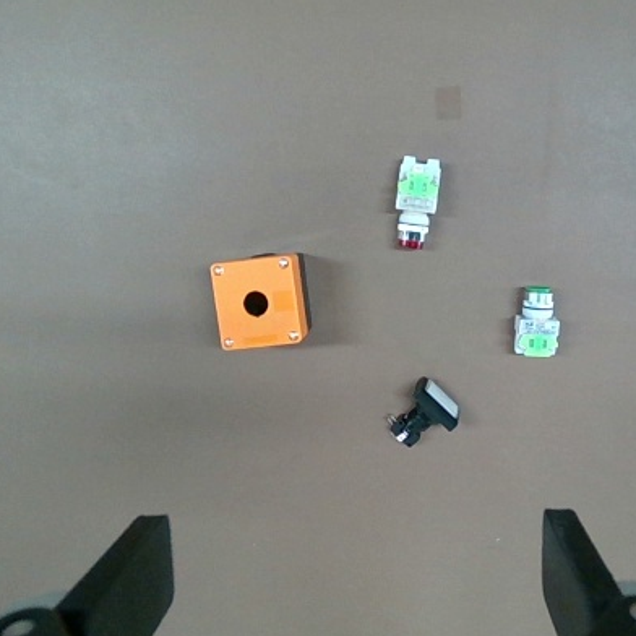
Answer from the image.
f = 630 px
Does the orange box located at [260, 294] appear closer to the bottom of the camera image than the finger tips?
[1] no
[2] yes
1
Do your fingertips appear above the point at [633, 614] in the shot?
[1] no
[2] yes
2
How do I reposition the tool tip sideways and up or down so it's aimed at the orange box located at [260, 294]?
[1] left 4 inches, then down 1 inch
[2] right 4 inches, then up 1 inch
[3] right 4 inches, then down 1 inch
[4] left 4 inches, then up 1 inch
4
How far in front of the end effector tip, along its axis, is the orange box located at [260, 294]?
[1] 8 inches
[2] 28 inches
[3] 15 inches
3
